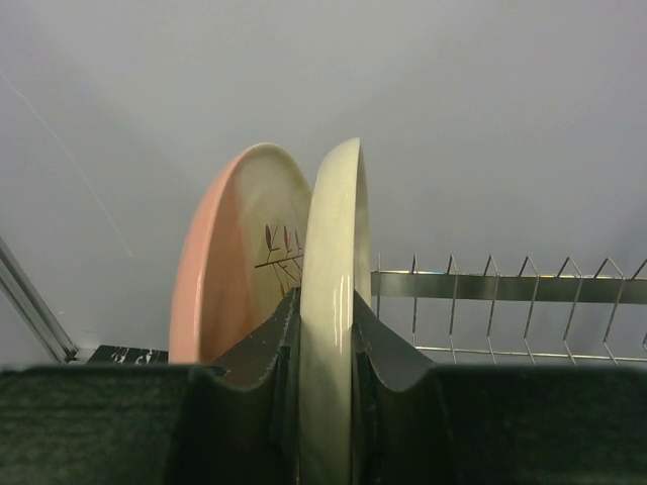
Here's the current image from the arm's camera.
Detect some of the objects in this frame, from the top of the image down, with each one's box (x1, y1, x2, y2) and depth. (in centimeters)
- pink plate: [169, 143, 311, 364], 17.1 cm
- metal dish rack: [372, 256, 647, 368], 31.2 cm
- black patterned object: [87, 346, 169, 365], 75.2 cm

